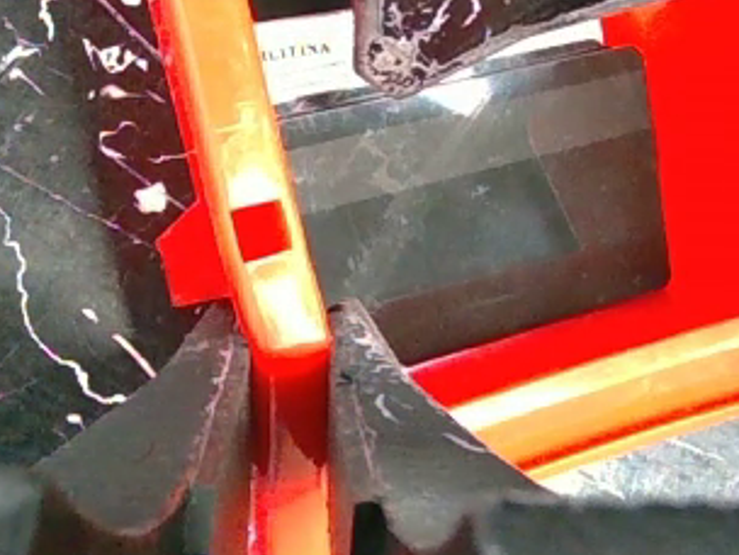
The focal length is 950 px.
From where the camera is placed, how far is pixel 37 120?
0.606 ft

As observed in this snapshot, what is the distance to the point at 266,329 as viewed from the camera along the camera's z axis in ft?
0.385

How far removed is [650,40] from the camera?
0.206m

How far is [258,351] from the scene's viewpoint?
11.8cm

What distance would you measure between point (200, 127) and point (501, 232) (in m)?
0.101

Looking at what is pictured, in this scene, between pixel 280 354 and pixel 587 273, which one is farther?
pixel 587 273

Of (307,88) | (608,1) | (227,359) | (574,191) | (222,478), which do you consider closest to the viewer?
(222,478)

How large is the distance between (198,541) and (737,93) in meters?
0.155

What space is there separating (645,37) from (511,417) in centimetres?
9.4

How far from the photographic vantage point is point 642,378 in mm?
174

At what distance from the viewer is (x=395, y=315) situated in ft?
0.653

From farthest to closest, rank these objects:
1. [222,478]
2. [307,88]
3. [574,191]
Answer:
1. [574,191]
2. [307,88]
3. [222,478]

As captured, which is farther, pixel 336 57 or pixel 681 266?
pixel 681 266

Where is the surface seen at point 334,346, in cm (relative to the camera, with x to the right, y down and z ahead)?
(-0.5, 0.9, 12.3)

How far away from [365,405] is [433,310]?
0.101 m

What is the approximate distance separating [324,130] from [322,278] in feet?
0.098

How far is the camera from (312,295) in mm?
120

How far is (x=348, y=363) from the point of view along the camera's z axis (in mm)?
116

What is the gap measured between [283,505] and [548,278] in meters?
0.090

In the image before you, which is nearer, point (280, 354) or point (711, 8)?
point (280, 354)

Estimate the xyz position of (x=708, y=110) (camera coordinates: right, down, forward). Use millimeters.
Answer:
(69, -34, 197)

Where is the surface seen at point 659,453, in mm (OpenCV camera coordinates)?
(65, 40, 223)

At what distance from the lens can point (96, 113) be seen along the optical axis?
18.8cm
